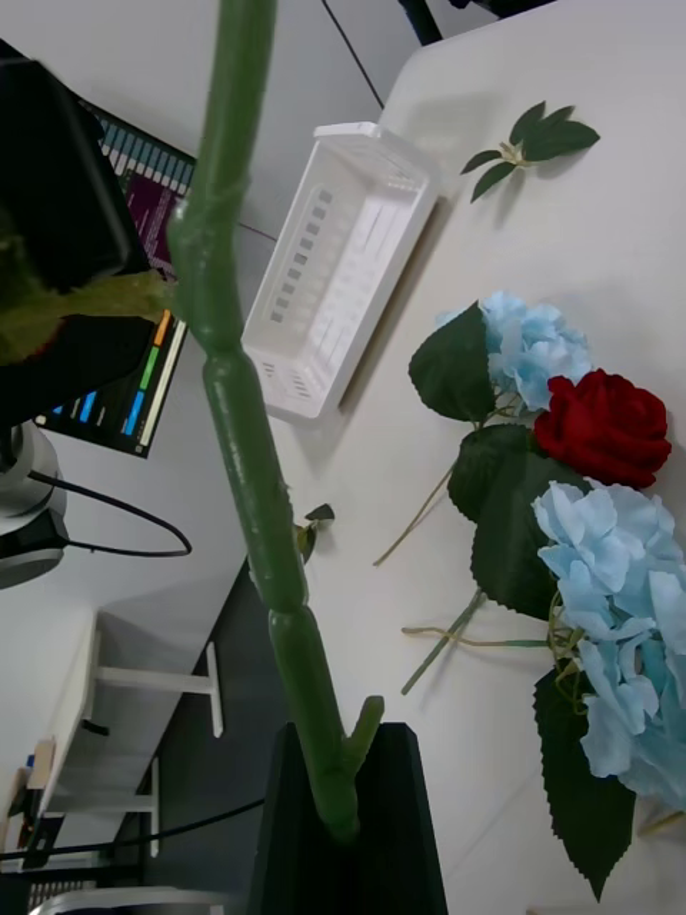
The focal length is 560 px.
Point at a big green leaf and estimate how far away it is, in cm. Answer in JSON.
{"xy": [479, 459], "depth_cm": 42.9}
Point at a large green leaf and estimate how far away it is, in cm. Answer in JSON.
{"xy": [453, 369], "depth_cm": 44.1}
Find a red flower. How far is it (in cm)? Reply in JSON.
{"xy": [603, 426], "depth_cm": 31.4}
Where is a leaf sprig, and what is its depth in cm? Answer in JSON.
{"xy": [532, 137], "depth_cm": 53.7}
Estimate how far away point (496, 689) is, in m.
0.41
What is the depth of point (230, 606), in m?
3.18
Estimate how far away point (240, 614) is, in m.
3.02
